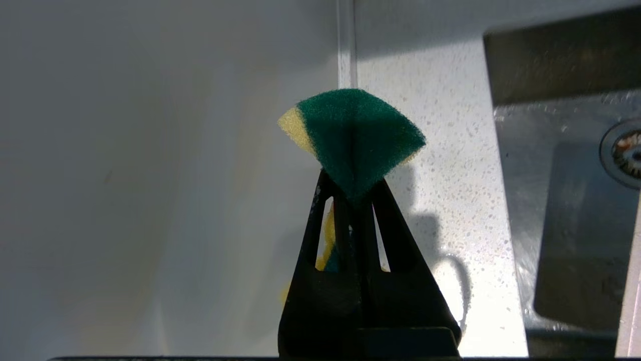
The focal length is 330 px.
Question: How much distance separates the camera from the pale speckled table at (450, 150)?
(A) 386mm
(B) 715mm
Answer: (A)

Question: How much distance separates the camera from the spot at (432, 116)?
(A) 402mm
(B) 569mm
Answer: (A)

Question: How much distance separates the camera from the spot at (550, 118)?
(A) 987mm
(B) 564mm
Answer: (B)

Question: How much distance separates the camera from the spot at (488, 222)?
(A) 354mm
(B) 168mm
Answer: (A)

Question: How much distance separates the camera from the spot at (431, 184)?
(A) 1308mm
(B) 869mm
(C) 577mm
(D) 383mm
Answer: (D)

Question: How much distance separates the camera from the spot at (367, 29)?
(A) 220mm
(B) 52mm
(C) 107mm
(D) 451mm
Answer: (D)

